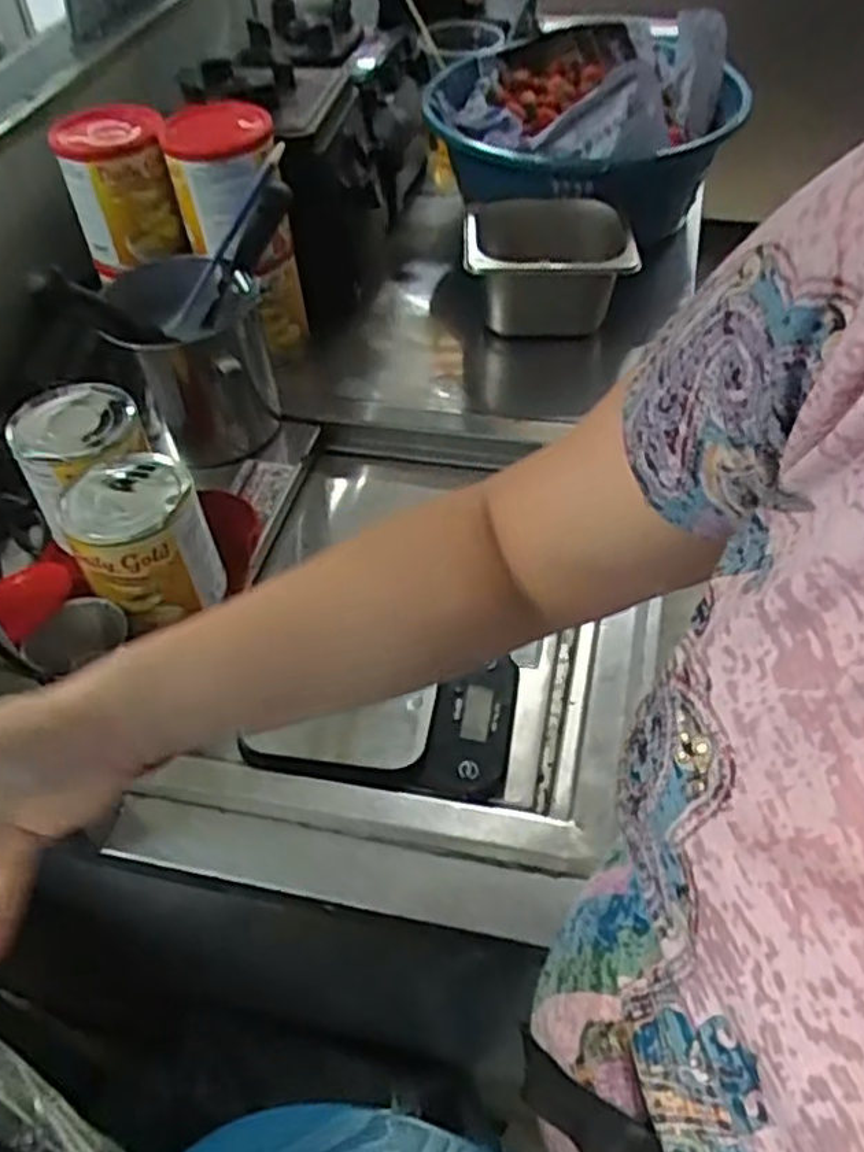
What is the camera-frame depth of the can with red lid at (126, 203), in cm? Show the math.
Opposite edges: (95, 107), (153, 260)
True size across the line of sight: about 15.5 cm
Apparent size = sqrt((153 - 95)^2 + (260 - 107)^2) = 164 px
Focal length: about 860 px
Depth = focal length * true size / apparent size = 860 * 15.5 / 164 = 81.3 cm
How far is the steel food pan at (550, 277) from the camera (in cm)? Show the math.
Opposite edges: (463, 266), (641, 266)
True size across the line of sight: about 18.7 cm
Apparent size = 641 - 463 = 178 px
Depth = focal length * true size / apparent size = 860 * 18.7 / 178 = 90.3 cm
